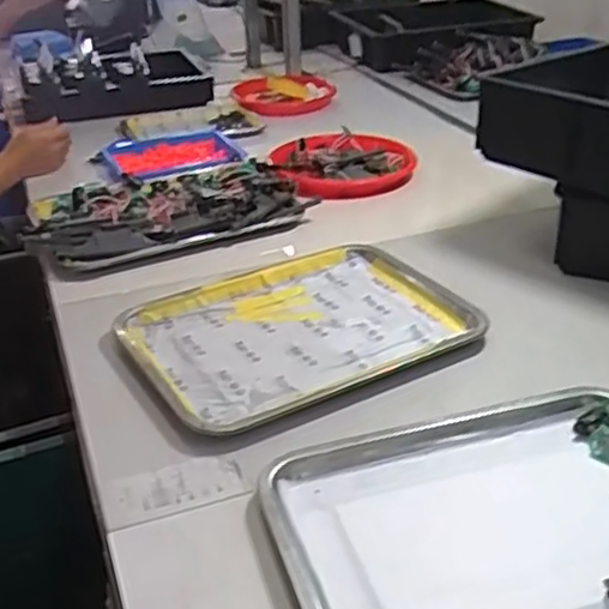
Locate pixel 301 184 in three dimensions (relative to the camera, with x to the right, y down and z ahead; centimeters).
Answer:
(-0.4, -17.8, 116.5)

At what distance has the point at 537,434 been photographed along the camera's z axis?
2.272ft

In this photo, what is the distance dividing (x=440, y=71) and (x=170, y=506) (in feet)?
4.63

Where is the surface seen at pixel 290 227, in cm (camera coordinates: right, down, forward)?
(-1.9, -10.9, 110.9)

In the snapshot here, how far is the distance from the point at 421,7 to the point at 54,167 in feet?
4.09

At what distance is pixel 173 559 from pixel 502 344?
1.384ft

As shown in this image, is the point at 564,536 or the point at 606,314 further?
the point at 606,314

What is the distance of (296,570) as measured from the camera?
0.55m

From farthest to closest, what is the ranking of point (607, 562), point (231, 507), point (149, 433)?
point (149, 433) > point (231, 507) > point (607, 562)

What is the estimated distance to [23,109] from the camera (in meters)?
1.61

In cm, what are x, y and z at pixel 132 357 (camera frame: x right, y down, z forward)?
(-17.7, 5.5, 80.1)

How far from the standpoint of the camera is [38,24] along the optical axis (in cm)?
195.3

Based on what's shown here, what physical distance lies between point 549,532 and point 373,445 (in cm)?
16.1

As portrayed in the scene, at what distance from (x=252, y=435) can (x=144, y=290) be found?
32.6cm

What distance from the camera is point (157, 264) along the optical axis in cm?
102.4

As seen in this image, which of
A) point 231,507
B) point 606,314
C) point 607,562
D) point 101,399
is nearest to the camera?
point 607,562

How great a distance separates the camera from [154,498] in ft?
2.10

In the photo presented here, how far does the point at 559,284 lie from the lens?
94.7cm

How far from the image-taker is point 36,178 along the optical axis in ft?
4.42

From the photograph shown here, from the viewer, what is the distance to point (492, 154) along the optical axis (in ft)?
3.23

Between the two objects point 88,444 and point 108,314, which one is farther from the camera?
point 108,314

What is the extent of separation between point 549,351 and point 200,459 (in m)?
0.39

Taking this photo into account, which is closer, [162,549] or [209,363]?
[162,549]
